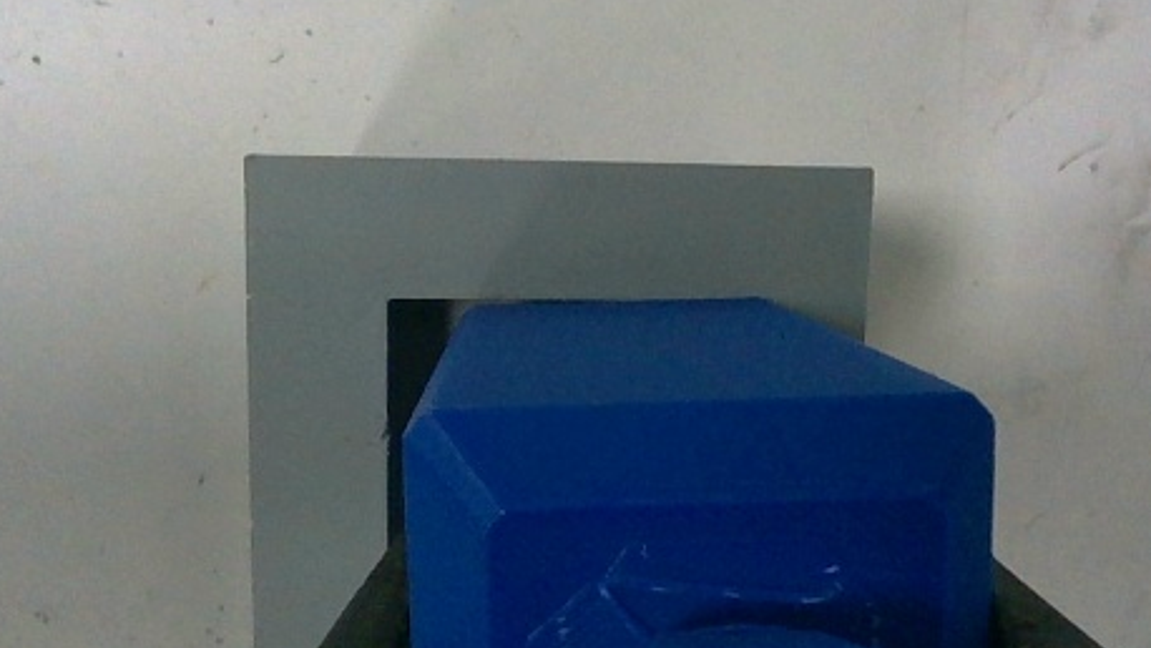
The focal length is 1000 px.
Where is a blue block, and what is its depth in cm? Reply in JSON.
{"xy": [637, 473], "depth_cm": 7.2}
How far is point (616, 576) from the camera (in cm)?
7.1
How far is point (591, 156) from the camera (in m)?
0.22
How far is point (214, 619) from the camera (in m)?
0.23
